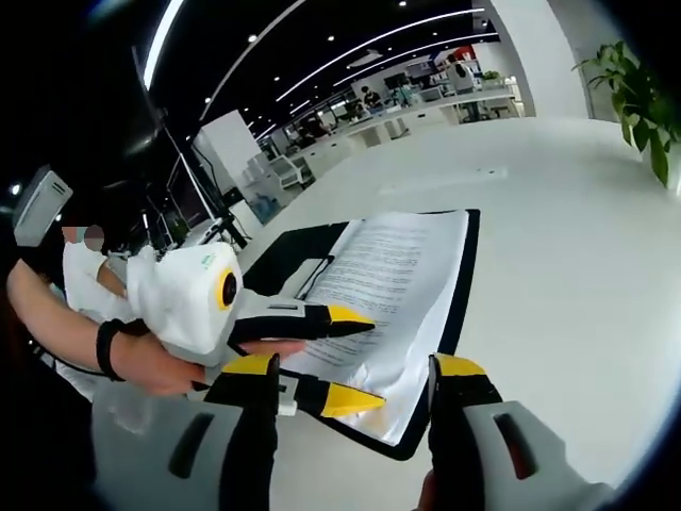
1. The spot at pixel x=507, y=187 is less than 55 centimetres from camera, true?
Yes.
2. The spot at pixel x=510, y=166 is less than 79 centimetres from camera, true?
Yes.
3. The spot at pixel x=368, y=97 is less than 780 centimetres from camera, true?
Yes.
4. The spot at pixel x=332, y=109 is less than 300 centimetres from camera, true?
No.
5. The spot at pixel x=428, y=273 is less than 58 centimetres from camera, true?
Yes.
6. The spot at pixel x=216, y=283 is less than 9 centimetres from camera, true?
No.
